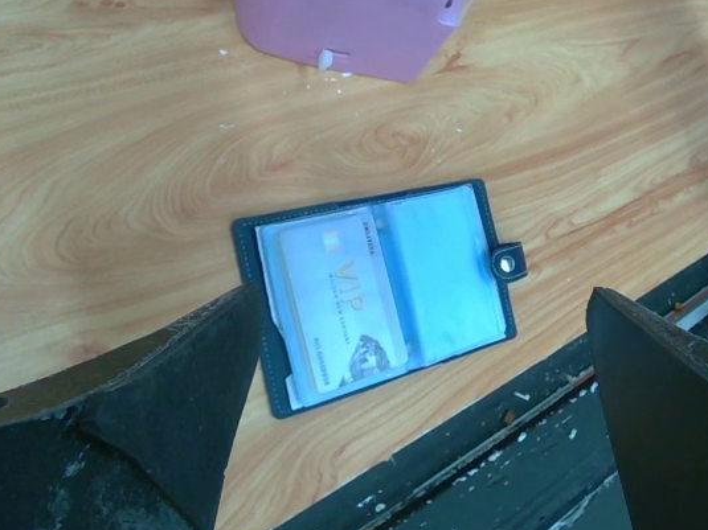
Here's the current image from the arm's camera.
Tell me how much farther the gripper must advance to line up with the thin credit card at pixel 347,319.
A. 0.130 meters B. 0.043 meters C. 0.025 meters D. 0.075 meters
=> D
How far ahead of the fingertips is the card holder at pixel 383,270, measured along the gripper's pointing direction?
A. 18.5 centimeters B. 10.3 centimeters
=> B
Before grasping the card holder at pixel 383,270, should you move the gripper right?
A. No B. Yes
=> A
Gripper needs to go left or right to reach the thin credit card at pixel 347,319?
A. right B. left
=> B
